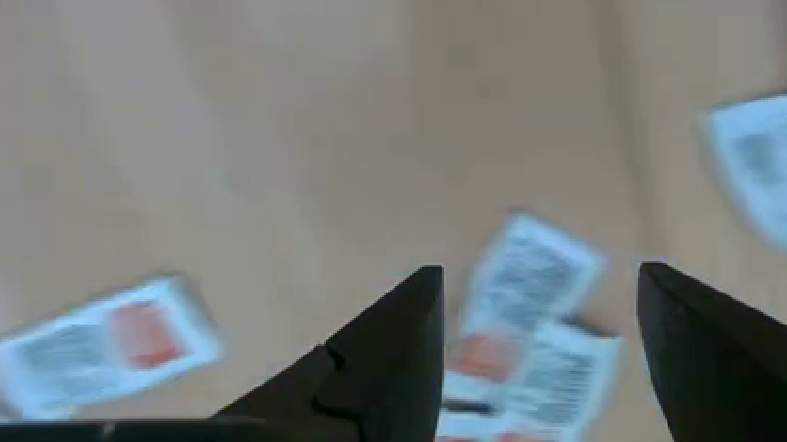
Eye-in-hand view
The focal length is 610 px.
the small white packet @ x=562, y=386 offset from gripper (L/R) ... Right by 1.5 cm
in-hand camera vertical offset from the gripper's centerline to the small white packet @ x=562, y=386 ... Down by 7.0 cm
